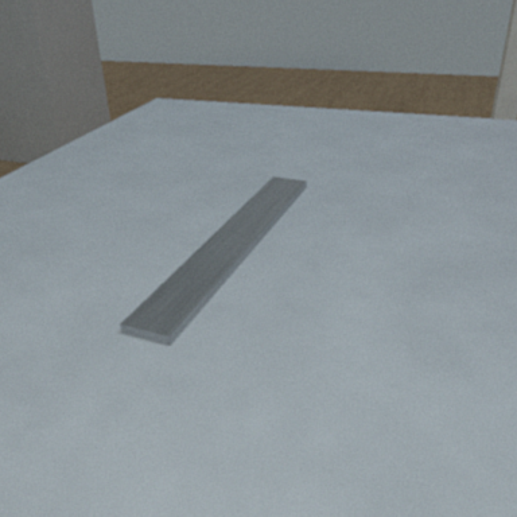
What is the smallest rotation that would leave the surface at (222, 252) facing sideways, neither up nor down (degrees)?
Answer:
90°.
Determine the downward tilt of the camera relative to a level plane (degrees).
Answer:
30°.
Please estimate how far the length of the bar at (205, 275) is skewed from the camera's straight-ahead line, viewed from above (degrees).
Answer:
23°.
